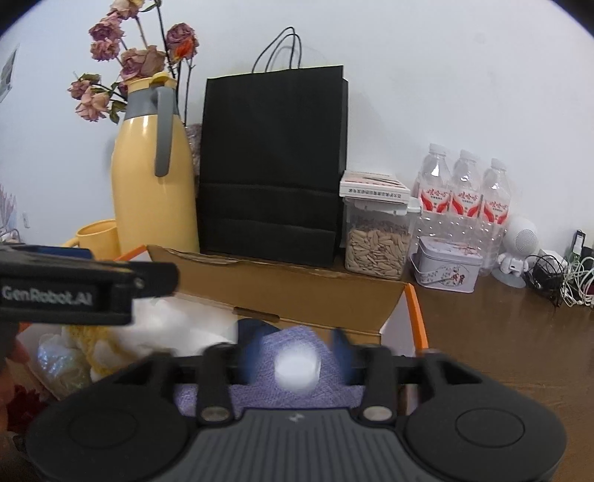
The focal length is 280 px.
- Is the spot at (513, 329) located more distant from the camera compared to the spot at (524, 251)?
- No
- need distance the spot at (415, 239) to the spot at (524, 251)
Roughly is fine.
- ~24 cm
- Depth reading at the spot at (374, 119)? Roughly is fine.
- ~45 cm
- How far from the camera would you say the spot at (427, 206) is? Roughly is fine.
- ~43 cm
